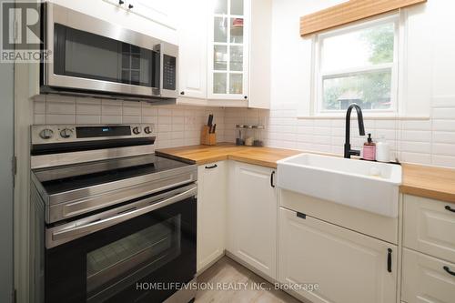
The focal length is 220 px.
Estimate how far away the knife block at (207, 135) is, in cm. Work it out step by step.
Opposite edges: (206, 125), (206, 145)
True size ≈ 20.8 cm
Apparent size = 145 − 125 = 20 px
Depth = focal length × true size / apparent size = 220 × 20.8 / 20 = 228.8 cm
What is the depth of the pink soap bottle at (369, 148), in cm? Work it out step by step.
Opposite edges: (369, 133), (369, 160)
True size ≈ 18.7 cm
Apparent size = 160 − 133 = 27 px
Depth = focal length × true size / apparent size = 220 × 18.7 / 27 = 152.4 cm
